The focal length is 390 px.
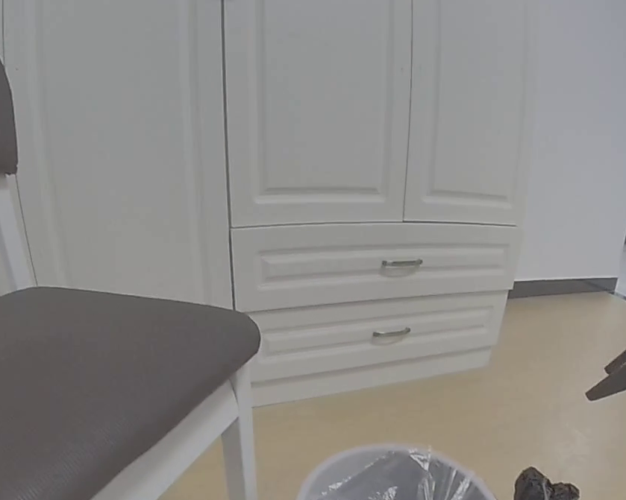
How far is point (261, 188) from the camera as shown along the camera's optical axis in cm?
79.1

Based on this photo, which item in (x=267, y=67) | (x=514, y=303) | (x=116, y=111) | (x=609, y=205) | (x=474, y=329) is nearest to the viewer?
(x=116, y=111)

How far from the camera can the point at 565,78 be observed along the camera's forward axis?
5.645ft

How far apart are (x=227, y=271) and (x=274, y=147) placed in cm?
26.7

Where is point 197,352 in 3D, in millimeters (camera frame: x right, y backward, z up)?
(-82, -259, -71)

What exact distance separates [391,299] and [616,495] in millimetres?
688

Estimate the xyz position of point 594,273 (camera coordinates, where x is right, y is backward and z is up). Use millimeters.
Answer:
(1696, -2106, -43)

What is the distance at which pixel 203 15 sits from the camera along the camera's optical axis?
68.4cm

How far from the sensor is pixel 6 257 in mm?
441

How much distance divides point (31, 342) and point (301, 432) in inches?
26.55

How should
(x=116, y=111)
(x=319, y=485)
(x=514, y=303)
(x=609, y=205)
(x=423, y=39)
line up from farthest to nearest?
1. (x=609, y=205)
2. (x=514, y=303)
3. (x=423, y=39)
4. (x=116, y=111)
5. (x=319, y=485)

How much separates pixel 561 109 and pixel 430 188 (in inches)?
53.30

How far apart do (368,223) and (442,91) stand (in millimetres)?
354

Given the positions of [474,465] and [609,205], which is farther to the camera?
[609,205]

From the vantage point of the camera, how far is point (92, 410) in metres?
0.183

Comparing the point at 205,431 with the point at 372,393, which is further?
the point at 372,393

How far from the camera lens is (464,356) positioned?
109.3 centimetres

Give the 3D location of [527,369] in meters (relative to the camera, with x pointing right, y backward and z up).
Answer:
(0.714, -1.150, -0.352)

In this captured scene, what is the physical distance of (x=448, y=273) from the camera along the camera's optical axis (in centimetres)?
98.6

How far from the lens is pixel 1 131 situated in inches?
16.34

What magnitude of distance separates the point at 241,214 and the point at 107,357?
558 mm

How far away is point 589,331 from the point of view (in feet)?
4.959

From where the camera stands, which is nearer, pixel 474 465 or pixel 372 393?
pixel 474 465
